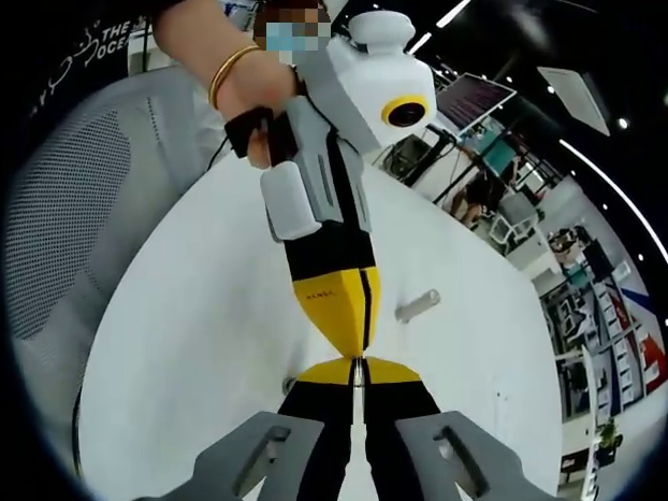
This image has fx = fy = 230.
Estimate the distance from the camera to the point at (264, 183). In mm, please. 92 mm.
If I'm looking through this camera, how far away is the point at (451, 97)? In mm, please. 569 mm.
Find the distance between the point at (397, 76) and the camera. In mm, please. 83 mm.
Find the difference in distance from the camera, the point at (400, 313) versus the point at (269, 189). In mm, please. 192 mm.
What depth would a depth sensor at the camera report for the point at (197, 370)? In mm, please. 151 mm.
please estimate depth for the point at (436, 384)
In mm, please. 245 mm.
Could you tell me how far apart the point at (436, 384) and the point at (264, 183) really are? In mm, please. 308 mm.
